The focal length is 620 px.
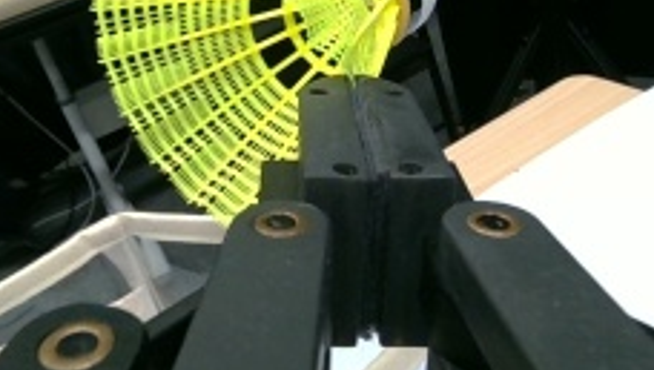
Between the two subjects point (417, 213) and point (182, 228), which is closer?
point (417, 213)

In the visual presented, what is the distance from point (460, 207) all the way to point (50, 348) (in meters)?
0.05

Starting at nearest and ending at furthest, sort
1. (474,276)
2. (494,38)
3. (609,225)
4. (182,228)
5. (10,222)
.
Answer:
(474,276) < (182,228) < (609,225) < (494,38) < (10,222)

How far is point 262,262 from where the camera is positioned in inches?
2.71

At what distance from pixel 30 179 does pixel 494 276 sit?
6.236ft

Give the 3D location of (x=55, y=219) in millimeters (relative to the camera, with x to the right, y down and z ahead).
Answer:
(-765, 95, 1745)

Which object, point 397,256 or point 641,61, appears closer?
point 397,256

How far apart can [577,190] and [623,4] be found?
887mm

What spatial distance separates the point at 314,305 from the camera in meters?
0.06

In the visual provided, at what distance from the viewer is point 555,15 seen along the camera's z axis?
1.32m

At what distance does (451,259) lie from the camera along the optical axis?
7.5 centimetres

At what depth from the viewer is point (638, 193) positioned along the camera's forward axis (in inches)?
18.51

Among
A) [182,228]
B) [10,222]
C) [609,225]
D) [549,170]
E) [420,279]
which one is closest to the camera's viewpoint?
[420,279]

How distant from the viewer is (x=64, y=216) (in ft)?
5.76

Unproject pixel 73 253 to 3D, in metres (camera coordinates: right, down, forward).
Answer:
(-0.088, 0.024, 0.216)

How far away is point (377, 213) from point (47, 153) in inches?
71.93

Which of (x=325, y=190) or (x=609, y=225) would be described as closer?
(x=325, y=190)

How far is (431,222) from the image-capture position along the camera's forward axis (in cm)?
8.5

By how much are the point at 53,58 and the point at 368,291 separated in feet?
5.09

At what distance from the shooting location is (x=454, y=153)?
59.3cm

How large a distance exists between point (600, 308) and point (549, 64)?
144.9 cm

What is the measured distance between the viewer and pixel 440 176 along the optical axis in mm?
84

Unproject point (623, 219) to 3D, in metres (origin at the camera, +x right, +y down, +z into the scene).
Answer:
(0.211, 0.024, 0.453)
